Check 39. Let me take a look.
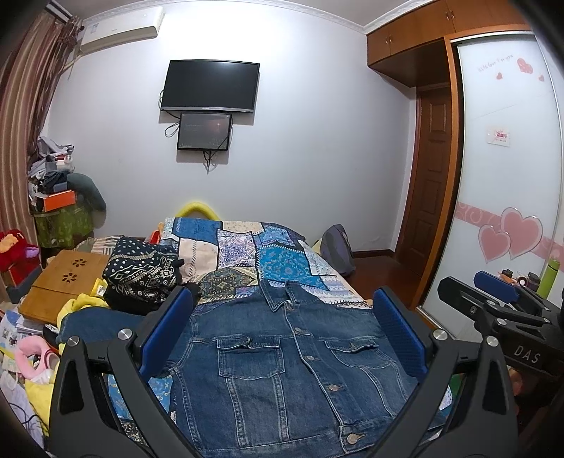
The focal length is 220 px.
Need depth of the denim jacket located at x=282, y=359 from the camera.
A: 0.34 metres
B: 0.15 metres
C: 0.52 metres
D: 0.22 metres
A
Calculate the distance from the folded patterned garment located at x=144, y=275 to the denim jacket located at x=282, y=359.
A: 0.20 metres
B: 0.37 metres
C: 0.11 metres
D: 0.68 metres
B
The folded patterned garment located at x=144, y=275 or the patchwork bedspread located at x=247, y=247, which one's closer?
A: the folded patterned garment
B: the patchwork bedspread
A
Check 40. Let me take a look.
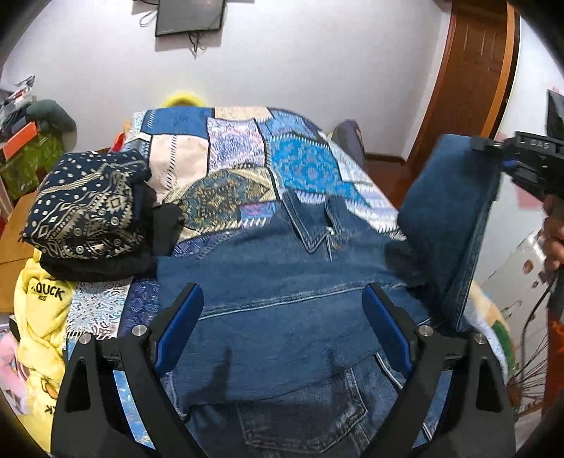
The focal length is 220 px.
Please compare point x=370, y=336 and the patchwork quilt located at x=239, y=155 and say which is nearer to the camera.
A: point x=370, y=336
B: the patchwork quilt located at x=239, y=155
A
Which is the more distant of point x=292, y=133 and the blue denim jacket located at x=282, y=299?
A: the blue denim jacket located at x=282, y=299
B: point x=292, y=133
B
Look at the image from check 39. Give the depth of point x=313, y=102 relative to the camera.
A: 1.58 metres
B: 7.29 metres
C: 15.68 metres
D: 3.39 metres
A
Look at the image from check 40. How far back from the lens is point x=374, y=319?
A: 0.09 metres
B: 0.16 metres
A
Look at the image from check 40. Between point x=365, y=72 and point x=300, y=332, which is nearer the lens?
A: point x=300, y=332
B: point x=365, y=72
A
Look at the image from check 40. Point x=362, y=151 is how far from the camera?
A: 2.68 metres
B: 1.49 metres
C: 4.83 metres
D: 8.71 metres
B
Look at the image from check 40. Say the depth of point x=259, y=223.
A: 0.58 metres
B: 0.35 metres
B
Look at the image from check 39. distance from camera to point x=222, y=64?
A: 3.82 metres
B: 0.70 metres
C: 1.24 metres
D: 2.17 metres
C
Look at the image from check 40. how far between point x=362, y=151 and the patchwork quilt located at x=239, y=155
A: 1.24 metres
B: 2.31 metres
A
